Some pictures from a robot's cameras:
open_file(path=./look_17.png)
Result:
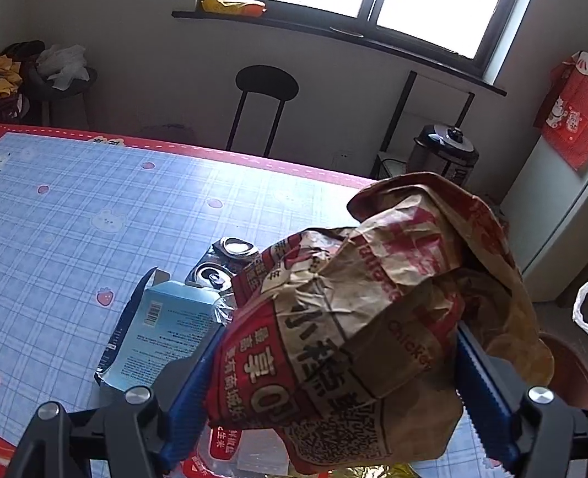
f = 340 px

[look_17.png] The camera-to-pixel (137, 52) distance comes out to 1162 millimetres.
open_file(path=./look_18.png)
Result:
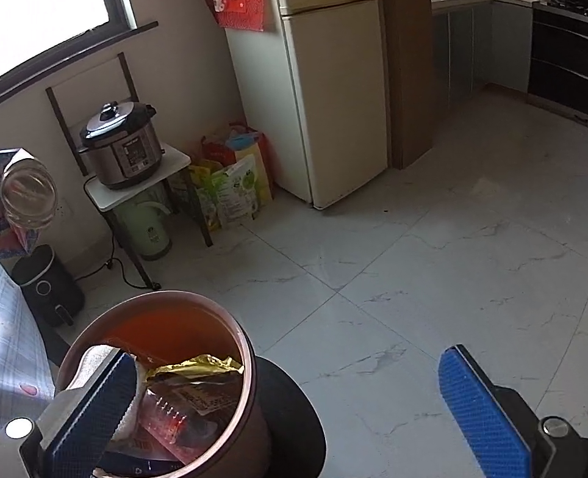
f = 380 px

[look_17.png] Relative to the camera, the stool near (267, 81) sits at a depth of 1173 millimetres.
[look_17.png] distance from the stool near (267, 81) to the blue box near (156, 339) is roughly 1079 millimetres
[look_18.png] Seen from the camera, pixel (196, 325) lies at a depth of 472 millimetres.
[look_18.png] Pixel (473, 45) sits 2189 millimetres from the camera.
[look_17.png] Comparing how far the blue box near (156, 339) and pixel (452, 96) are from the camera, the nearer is the blue box near (156, 339).
